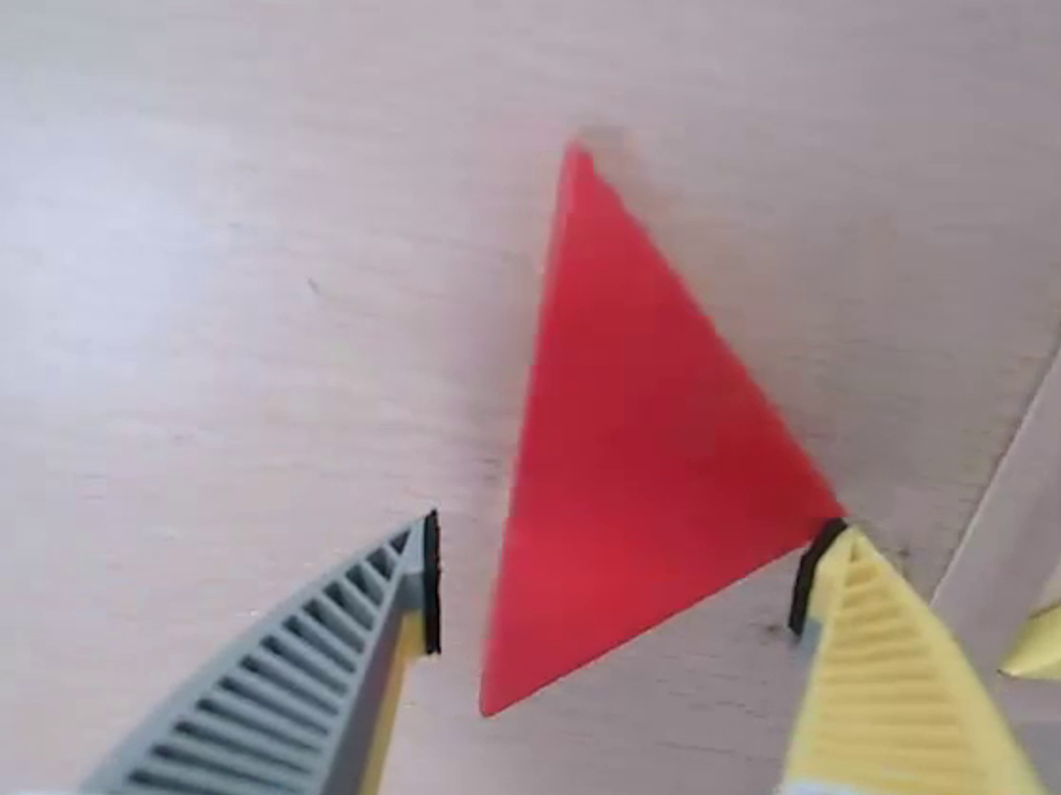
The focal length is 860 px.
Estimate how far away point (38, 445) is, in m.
0.130
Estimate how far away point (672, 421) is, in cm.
12.0
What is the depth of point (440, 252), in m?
0.116
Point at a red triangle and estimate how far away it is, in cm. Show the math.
Location: (664, 482)
Edges: (523, 429), (820, 477)
Size in the image = √((820 - 523)² + (477 - 429)²) = 301 px
Actual size ≈ 4.4 cm
Distance = focal length × actual size / size in the image = 860 × 4.4 / 301 = 12.6 cm
